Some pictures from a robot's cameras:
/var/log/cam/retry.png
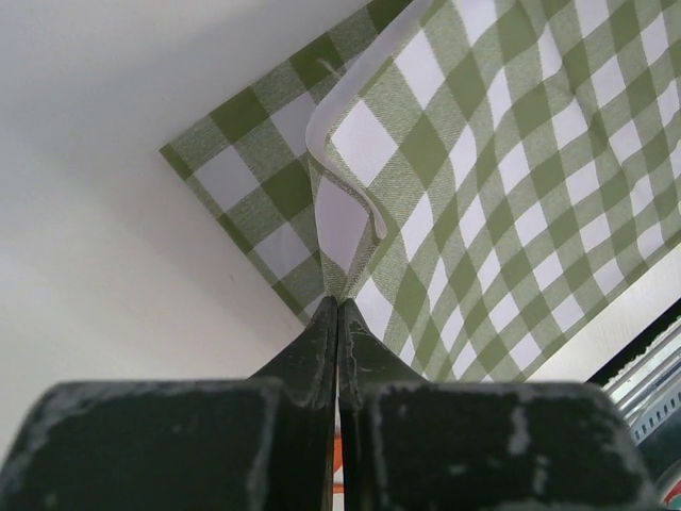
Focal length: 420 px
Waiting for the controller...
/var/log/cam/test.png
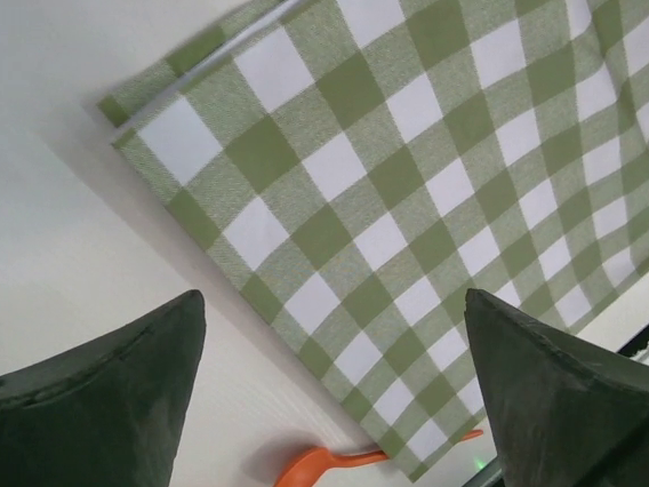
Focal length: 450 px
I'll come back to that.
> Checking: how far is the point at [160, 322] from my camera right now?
About 114 mm.
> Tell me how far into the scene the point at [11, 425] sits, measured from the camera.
About 63 mm.
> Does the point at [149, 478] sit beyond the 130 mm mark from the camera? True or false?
False.
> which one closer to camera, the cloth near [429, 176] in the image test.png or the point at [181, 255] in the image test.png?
The point at [181, 255] in the image test.png.
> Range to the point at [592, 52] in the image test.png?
About 235 mm.
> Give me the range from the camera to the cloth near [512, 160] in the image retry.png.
About 263 mm.
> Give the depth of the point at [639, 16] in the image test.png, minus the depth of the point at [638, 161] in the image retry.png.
-70 mm.
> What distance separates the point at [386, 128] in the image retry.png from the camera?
About 186 mm.
